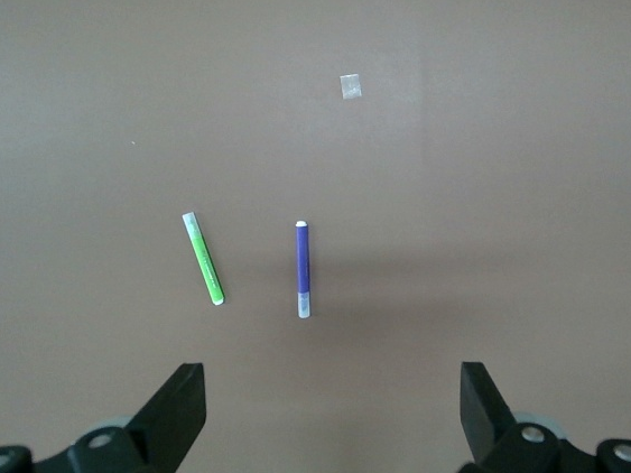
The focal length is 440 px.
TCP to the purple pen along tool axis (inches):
16.6
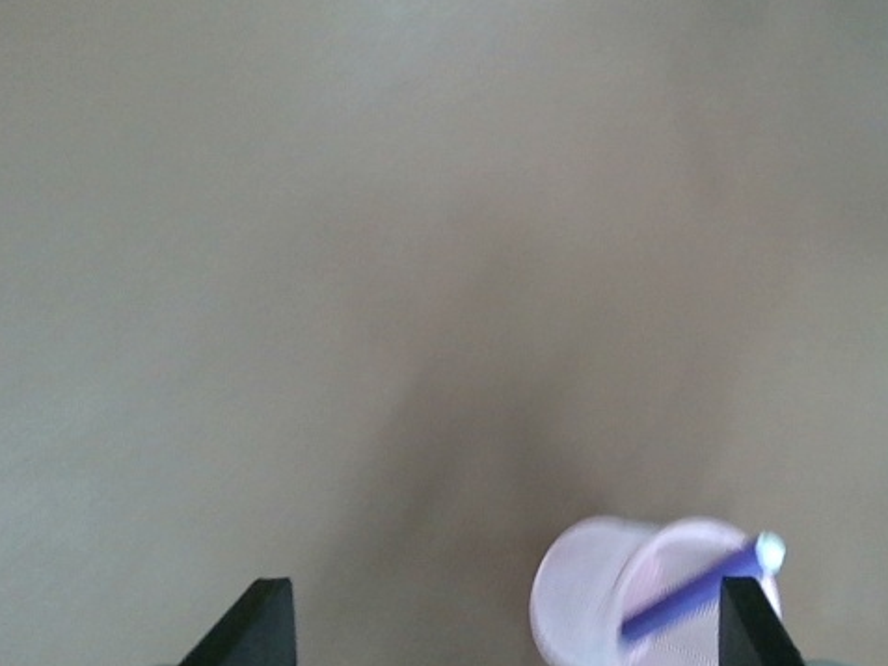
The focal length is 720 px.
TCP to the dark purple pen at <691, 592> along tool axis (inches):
4.1
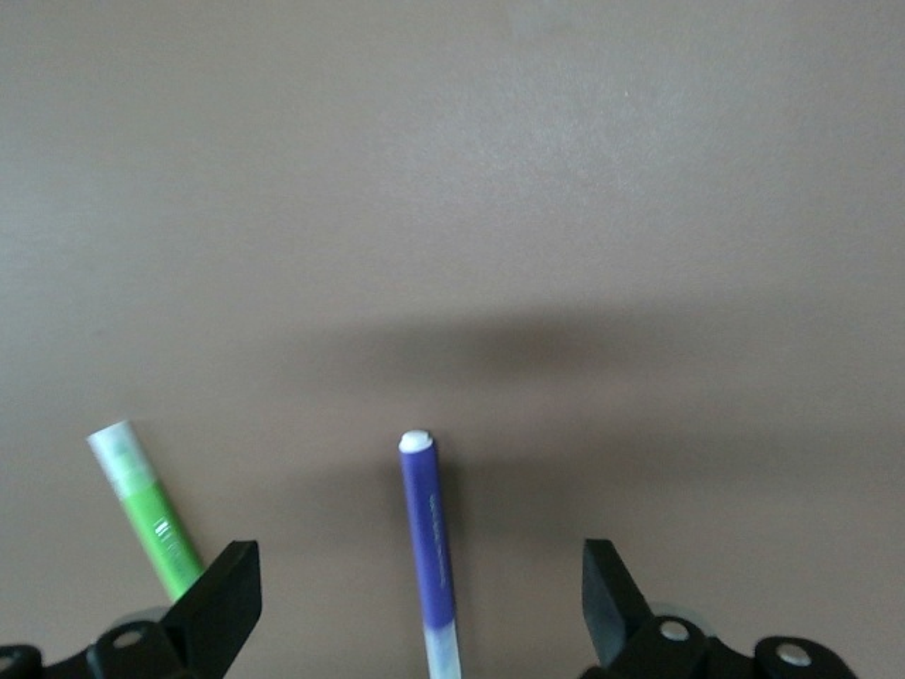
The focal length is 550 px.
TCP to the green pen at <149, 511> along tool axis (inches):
4.1
